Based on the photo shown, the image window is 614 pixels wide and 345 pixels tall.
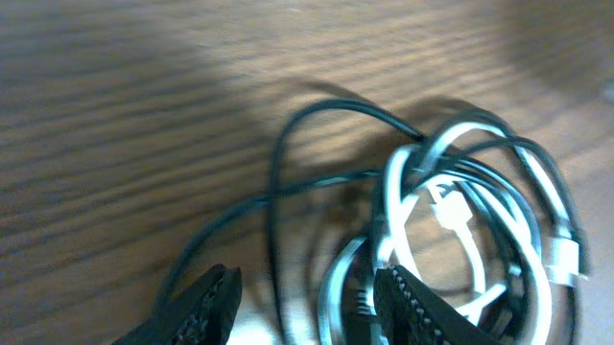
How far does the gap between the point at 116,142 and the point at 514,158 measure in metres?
0.195

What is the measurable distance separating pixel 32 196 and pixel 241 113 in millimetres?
70

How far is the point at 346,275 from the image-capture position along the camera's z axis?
127 mm

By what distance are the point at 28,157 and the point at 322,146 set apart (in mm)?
99

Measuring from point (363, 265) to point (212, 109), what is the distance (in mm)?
87

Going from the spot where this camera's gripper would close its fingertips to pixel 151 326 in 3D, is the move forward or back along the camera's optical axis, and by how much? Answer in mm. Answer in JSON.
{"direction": "back", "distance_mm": 35}

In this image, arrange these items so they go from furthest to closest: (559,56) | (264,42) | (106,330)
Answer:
1. (559,56)
2. (264,42)
3. (106,330)

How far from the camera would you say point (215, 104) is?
0.383ft

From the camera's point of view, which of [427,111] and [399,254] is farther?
[427,111]

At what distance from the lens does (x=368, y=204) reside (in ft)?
0.449

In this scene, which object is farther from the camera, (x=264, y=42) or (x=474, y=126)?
(x=474, y=126)

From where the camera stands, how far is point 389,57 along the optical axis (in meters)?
0.150

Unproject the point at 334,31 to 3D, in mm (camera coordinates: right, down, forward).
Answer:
(11, -64, 140)

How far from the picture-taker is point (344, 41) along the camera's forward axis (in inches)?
5.57

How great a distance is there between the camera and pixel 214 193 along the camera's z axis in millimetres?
113

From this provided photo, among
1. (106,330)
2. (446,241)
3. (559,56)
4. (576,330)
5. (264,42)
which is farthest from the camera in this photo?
(559,56)

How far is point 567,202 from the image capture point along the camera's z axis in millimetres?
182

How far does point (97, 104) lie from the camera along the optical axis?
102 millimetres

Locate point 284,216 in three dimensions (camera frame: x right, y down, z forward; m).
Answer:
(-0.010, 0.017, 0.122)

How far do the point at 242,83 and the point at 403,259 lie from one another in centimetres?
9.1

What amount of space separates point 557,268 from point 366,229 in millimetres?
123

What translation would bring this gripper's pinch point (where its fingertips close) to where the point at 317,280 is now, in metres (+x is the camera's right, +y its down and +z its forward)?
(0.004, 0.009, 0.029)

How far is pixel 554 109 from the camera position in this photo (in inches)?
7.66

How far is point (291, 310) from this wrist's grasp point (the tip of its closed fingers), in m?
0.031

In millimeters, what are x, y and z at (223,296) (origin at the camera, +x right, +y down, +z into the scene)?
(-25, 36, 89)

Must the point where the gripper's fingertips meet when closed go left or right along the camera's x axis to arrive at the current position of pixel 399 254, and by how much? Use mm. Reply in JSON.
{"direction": "right", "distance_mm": 34}

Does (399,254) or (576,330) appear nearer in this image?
(399,254)
